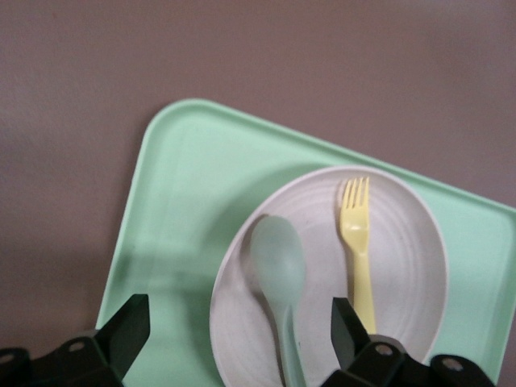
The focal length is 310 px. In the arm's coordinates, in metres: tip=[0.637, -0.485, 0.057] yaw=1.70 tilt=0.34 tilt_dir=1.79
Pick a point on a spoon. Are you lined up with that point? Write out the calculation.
Spoon: at (276, 249)
Spot straight below the gripper: (224, 290)
Error right in the picture ≈ 0.029 m
Error up in the picture ≈ 0.028 m
Picture right, in the arm's axes = (cos(yaw), sin(yaw)) = (cos(1.70), sin(1.70)) = (-0.129, 0.992)
Picture up, in the arm's axes = (-sin(yaw), cos(yaw)) = (-0.992, -0.129)
Move = error right × picture right + error up × picture up = 0.029 × (-0.129, 0.992) + 0.028 × (-0.992, -0.129) = (-0.032, 0.025) m
Target = tip + move = (0.637, -0.485) + (-0.032, 0.025) = (0.605, -0.460) m
Distance to move = √((-0.032)² + 0.025²) = 0.041 m
Lined up (within 0.02 m)? 0.041 ≥ 0.02, so no
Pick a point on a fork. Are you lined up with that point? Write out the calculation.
Fork: at (353, 221)
Spot straight below the gripper: (224, 290)
Error right in the picture ≈ 0.097 m
Error up in the picture ≈ 0.039 m
Picture right, in the arm's axes = (cos(yaw), sin(yaw)) = (cos(1.70), sin(1.70)) = (-0.129, 0.992)
Picture up, in the arm's axes = (-sin(yaw), cos(yaw)) = (-0.992, -0.129)
Move = error right × picture right + error up × picture up = 0.097 × (-0.129, 0.992) + 0.039 × (-0.992, -0.129) = (-0.051, 0.091) m
Target = tip + move = (0.637, -0.485) + (-0.051, 0.091) = (0.586, -0.394) m
Distance to move = √((-0.051)² + 0.091²) = 0.104 m
Lined up (within 0.02 m)? 0.104 ≥ 0.02, so no
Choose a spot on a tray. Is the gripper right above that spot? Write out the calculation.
Tray: at (212, 159)
Spot straight below the gripper: (224, 290)
Error right in the picture ≈ -0.003 m
Error up in the picture ≈ 0.085 m
Picture right, in the arm's axes = (cos(yaw), sin(yaw)) = (cos(1.70), sin(1.70)) = (-0.129, 0.992)
Picture up, in the arm's axes = (-sin(yaw), cos(yaw)) = (-0.992, -0.129)
Move = error right × picture right + error up × picture up = -0.003 × (-0.129, 0.992) + 0.085 × (-0.992, -0.129) = (-0.084, -0.014) m
Target = tip + move = (0.637, -0.485) + (-0.084, -0.014) = (0.553, -0.499) m
Distance to move = √((-0.084)² + (-0.014)²) = 0.085 m
Lined up (within 0.02 m)? 0.085 ≥ 0.02, so no
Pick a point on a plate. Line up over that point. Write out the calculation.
Plate: at (407, 255)
Spot straight below the gripper: (224, 290)
Error right in the picture ≈ 0.145 m
Error up in the picture ≈ 0.008 m
Picture right, in the arm's axes = (cos(yaw), sin(yaw)) = (cos(1.70), sin(1.70)) = (-0.129, 0.992)
Picture up, in the arm's axes = (-sin(yaw), cos(yaw)) = (-0.992, -0.129)
Move = error right × picture right + error up × picture up = 0.145 × (-0.129, 0.992) + 0.008 × (-0.992, -0.129) = (-0.027, 0.143) m
Target = tip + move = (0.637, -0.485) + (-0.027, 0.143) = (0.610, -0.342) m
Distance to move = √((-0.027)² + 0.143²) = 0.146 m
Lined up to begin with (within 0.02 m)? 0.146 ≥ 0.02, so no
